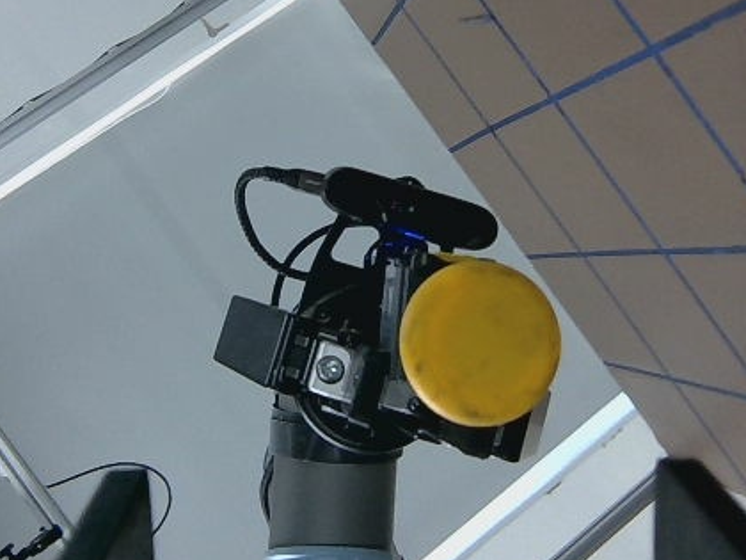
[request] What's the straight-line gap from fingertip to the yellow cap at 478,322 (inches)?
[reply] The yellow cap at 478,322 is located 2.1 in from the end effector's fingertips.
